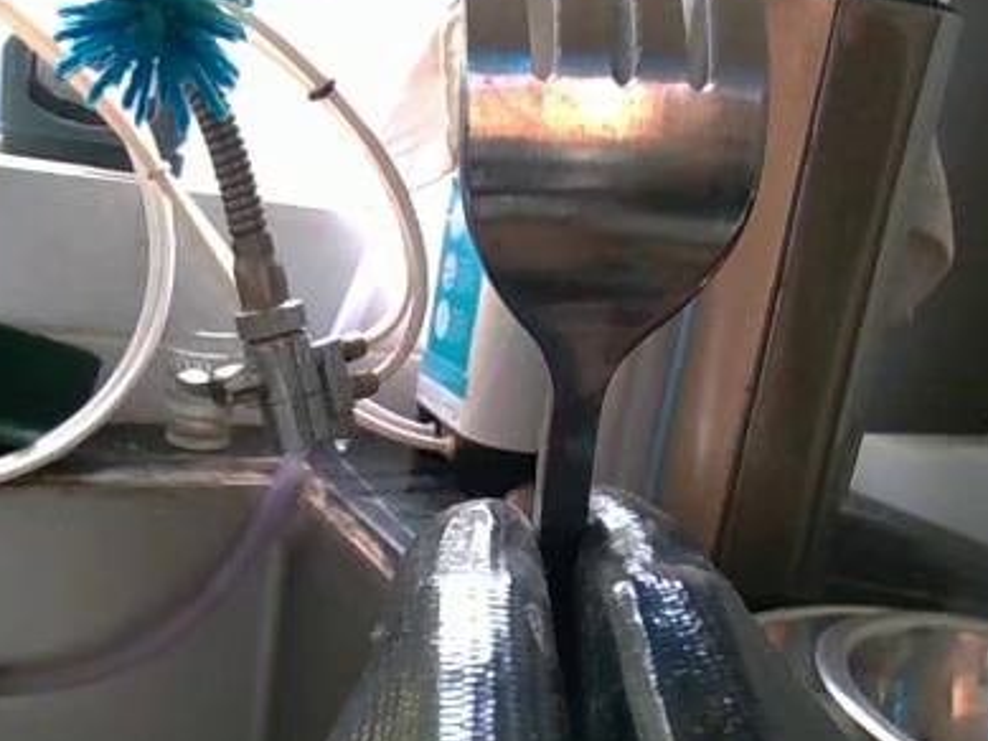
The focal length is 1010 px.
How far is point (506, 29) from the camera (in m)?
0.097
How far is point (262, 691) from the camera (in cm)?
53.7
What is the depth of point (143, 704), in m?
0.513
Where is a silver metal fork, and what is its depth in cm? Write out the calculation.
Pixel: (608, 168)
Opposite edges: (471, 226), (740, 224)
Size in pixels = sqrt((740 - 471)**2 + (226 - 224)**2) = 269 px
Actual size ~ 2.6 cm
Distance from the camera = focal length * actual size / size in pixels = 1010 * 2.6 / 269 = 9.8 cm
